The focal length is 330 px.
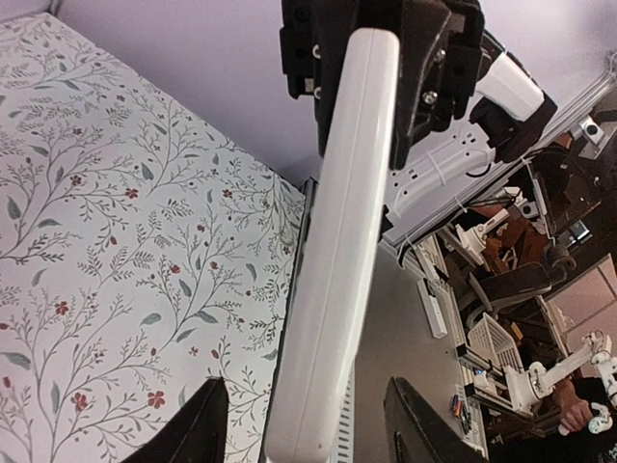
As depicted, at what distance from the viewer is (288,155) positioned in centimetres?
67.3

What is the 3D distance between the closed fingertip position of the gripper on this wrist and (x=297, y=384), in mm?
33

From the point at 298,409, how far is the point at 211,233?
394 mm

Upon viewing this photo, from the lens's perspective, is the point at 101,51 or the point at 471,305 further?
the point at 471,305

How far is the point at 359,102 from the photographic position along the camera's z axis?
83 millimetres

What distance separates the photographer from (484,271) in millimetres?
1962

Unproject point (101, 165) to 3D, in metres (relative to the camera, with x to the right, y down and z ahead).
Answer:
(-0.264, -0.079, 0.366)

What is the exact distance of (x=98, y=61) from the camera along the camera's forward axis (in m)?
0.47

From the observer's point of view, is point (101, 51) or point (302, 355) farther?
point (101, 51)

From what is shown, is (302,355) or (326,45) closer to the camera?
(302,355)

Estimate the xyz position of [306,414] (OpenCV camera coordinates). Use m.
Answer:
(0.000, 0.040, 0.063)

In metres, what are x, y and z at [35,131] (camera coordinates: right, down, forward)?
(-0.347, -0.122, 0.312)

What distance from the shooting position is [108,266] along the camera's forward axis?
0.996 feet

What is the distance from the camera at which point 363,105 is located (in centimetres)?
8.3

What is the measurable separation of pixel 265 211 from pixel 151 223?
21.2 cm

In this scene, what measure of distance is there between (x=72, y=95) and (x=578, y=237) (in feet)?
15.59

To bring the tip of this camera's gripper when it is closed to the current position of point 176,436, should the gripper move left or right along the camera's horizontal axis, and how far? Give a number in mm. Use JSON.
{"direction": "left", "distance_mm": 30}

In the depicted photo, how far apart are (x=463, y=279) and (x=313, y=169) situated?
1281 mm

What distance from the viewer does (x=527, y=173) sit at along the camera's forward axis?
610 millimetres

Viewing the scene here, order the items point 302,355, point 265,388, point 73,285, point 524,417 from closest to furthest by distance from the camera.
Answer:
point 302,355, point 73,285, point 265,388, point 524,417

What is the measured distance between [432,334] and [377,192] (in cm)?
70.7

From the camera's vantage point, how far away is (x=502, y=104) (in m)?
0.32

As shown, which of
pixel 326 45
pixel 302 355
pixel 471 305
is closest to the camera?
pixel 302 355

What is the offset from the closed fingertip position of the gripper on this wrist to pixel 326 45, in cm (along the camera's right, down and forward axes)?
(0.7, -11.7, 1.2)

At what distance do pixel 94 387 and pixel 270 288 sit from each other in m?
0.27

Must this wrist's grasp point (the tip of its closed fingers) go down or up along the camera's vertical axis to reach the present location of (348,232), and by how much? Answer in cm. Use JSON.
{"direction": "up", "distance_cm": 5.1}

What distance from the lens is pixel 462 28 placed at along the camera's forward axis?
127 mm
